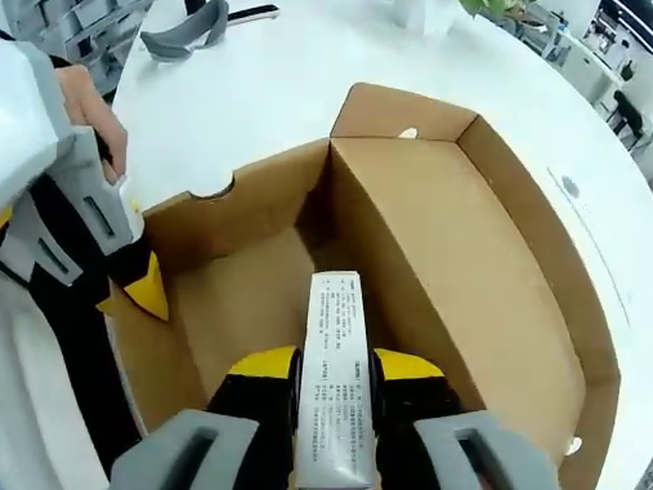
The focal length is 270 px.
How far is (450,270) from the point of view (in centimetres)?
13.5

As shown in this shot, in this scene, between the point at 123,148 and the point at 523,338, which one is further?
the point at 523,338

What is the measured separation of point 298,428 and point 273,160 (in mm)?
133

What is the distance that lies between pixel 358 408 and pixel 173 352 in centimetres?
14.0

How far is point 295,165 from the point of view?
0.157m

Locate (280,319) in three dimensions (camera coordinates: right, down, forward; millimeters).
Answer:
(-35, 57, 200)

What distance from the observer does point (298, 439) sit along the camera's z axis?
0.073 metres

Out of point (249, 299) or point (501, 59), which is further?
point (501, 59)

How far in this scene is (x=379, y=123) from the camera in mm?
164

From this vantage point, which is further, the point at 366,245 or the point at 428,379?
the point at 366,245

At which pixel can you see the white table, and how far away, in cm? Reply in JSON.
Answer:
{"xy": [280, 83], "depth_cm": 31.8}

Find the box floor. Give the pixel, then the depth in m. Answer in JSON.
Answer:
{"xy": [240, 303], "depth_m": 0.203}

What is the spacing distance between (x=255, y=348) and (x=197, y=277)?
75 millimetres

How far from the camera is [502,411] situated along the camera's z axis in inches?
3.92

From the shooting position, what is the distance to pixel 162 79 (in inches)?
13.00

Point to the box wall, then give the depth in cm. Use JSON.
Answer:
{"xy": [214, 218], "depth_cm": 16.5}

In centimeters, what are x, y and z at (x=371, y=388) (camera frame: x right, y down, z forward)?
(1.7, 5.4, 9.2)

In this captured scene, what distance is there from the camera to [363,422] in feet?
0.258

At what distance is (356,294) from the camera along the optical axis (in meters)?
0.143

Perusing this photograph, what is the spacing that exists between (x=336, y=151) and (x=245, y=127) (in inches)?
7.06
